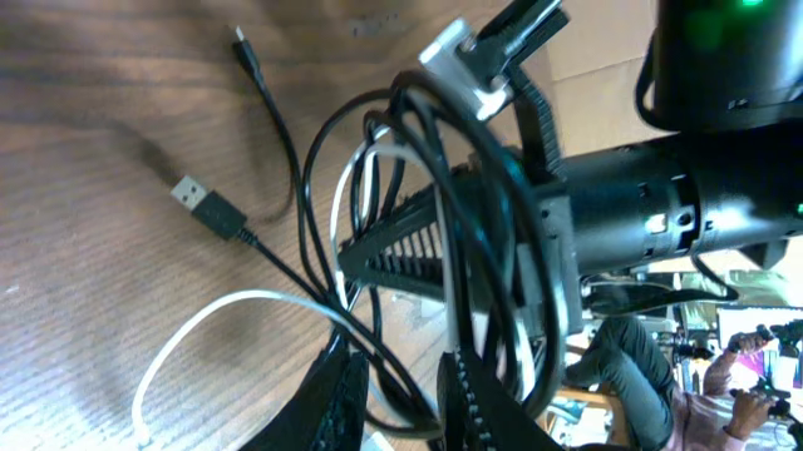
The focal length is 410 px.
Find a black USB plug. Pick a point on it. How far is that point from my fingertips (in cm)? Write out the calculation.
Where the fingertips would meet: at (400, 370), depth ≈ 9.5 cm
Black USB plug: at (207, 204), depth ≈ 22.2 cm
Forward = object depth - fingertip depth = 22.2 - 9.5 = 12.7 cm
Right of the fingertips ≈ -10.7 cm
Down from the fingertips ≈ -4.5 cm
Total distance = sqrt(forward^2 + right^2 + down^2) = sqrt(12.7^2 + (-10.7)^2 + (-4.5)^2) = 17.2 cm
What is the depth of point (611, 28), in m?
0.703
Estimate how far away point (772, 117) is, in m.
0.143
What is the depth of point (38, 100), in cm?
17.3
